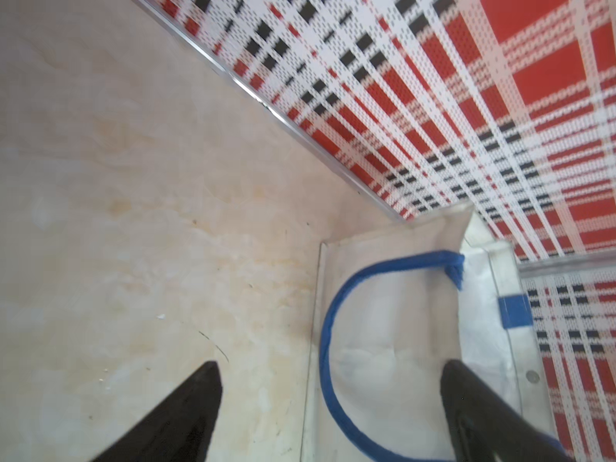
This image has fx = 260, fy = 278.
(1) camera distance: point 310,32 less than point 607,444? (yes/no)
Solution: Yes
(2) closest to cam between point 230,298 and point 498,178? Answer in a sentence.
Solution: It looks like point 230,298 is nearer.
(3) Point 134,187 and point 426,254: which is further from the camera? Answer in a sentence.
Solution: The more distant is point 134,187.
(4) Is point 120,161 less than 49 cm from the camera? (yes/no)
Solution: Yes
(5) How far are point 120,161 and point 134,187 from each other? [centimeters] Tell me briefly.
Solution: Around 3.0 cm.
